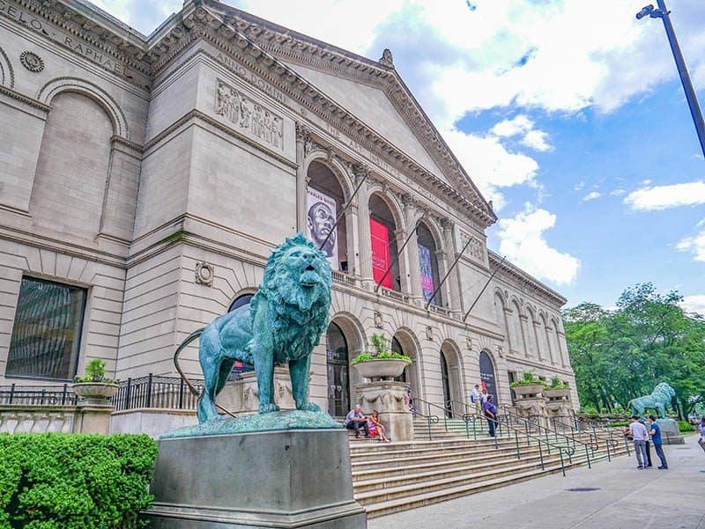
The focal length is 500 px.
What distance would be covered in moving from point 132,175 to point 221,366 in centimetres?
1595

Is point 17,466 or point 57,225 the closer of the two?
point 17,466

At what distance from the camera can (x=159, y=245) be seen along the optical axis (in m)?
17.1

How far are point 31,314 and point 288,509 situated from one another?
14827 mm

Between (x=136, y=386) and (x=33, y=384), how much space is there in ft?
13.2

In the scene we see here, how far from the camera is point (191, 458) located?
532 cm

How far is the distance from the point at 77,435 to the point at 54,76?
16.8m

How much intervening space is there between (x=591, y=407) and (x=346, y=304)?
54.7 metres

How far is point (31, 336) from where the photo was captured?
1565 centimetres

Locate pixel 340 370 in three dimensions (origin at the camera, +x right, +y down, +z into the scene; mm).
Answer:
(-544, 4833, 22906)

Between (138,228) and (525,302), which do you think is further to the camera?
(525,302)

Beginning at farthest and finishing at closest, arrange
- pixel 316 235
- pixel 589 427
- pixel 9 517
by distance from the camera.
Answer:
pixel 589 427 → pixel 316 235 → pixel 9 517

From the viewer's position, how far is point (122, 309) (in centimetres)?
1800

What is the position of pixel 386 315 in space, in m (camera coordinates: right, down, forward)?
(1.69, 2.54, 24.95)

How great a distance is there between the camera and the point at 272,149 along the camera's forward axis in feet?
70.0

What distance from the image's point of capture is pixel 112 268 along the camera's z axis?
59.5ft

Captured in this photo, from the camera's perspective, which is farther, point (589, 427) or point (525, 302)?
point (525, 302)

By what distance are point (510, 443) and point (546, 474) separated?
335 cm

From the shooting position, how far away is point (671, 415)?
57.7 metres

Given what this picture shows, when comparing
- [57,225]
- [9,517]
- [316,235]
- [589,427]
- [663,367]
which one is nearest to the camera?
[9,517]

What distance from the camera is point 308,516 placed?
4473mm

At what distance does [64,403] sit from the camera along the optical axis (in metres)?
12.5

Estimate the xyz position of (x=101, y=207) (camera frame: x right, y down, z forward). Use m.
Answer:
(-9.22, -2.11, 18.42)
